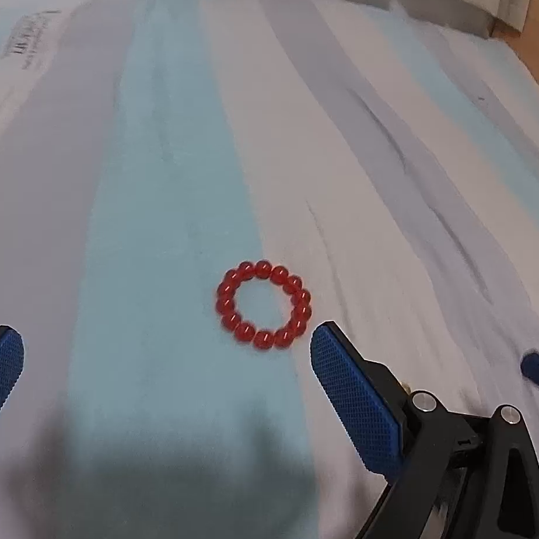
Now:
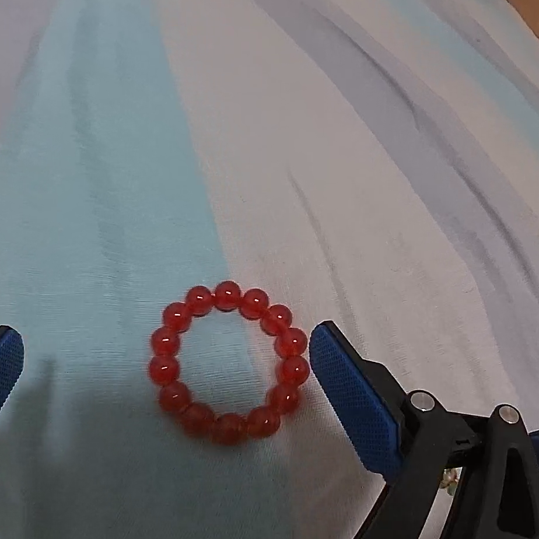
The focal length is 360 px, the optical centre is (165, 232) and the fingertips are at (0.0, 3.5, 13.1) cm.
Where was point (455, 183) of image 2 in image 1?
[428, 215]
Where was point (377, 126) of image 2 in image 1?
[372, 171]
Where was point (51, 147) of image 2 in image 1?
[143, 169]
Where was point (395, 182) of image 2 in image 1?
[379, 212]
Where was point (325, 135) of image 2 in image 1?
[333, 176]
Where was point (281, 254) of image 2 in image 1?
[297, 245]
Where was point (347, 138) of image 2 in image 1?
[348, 179]
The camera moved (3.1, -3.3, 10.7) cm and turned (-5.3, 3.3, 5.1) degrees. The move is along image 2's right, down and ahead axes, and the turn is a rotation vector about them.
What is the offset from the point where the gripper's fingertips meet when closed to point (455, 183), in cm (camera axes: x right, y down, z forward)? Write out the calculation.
In image 1: (428, 215)
Lens distortion: too large to triangulate
Depth: about 20.4 cm
Right of the camera: about 21.9 cm
Down from the camera: about -3.7 cm
From the fingertips = (right, down, depth) - fingertips = (21.9, -3.7, 20.4) - (0.0, 3.5, 13.1) = (21.9, -7.2, 7.3) cm
Would closing now pinch that exact spot? no
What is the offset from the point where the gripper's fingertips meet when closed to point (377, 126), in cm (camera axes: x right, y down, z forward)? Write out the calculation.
In image 1: (372, 171)
Lens distortion: too large to triangulate
Depth: about 24.4 cm
Right of the camera: about 17.0 cm
Down from the camera: about -8.5 cm
From the fingertips = (right, down, depth) - fingertips = (17.0, -8.5, 24.4) - (0.0, 3.5, 13.1) = (17.0, -12.0, 11.3) cm
Would closing now pinch that exact spot? no
